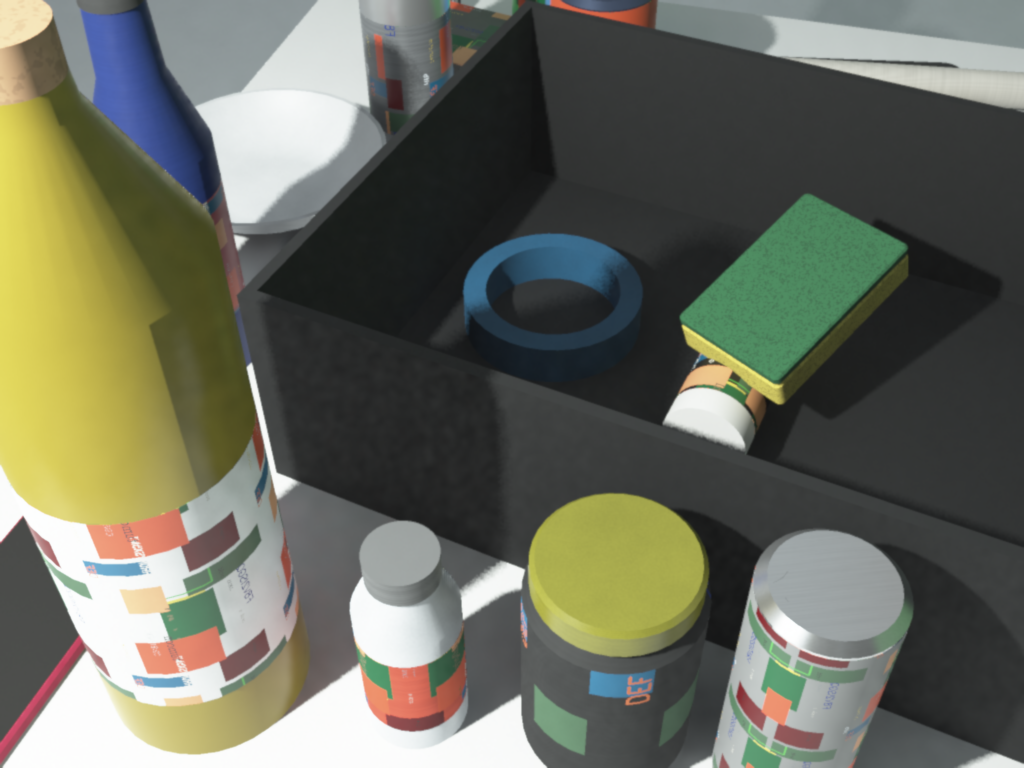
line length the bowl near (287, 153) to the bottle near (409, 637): 454 mm
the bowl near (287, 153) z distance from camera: 809 mm
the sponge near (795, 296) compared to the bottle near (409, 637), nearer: The bottle
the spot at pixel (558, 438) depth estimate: 494 mm
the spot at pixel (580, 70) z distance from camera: 727 mm
